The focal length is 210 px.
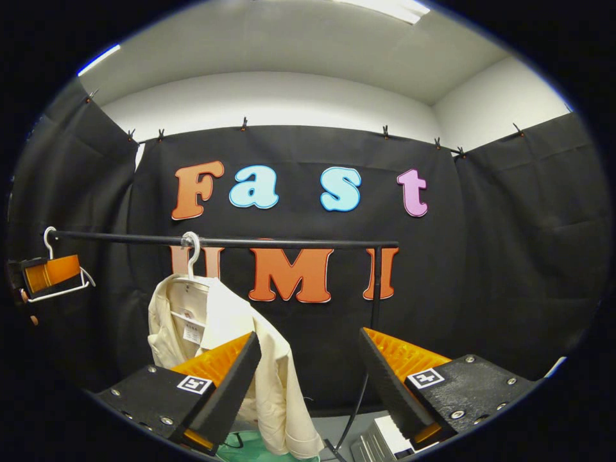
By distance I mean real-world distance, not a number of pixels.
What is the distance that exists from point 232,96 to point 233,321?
1.814m

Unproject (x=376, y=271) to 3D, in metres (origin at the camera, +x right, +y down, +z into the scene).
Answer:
(0.172, 0.112, 0.476)

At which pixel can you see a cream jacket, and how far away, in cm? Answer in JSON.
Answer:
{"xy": [224, 333], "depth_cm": 23.8}

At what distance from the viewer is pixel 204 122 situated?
3.850ft

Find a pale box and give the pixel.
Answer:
(385, 436)

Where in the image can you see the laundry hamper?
(249, 448)

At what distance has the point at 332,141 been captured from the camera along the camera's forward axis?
104.5cm

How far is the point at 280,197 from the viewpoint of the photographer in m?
0.963

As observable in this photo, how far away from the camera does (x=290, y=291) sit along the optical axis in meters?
0.882

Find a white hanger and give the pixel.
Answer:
(190, 277)

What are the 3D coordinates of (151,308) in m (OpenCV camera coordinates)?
(-0.391, 0.218, 0.358)

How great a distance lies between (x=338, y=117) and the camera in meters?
1.363

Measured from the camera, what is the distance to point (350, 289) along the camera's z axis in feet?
2.998

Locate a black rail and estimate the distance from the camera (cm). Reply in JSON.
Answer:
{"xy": [249, 242], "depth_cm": 37.6}

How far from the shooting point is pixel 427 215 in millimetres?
1010

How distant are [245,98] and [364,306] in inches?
73.49

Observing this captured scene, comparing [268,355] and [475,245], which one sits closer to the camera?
[268,355]

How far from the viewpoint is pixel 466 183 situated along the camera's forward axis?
3.491 ft

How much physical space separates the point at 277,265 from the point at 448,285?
0.988m

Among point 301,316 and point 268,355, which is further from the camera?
point 301,316

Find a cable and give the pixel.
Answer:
(354, 412)

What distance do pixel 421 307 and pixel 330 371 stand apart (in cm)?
63.2

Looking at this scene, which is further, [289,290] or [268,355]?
[289,290]
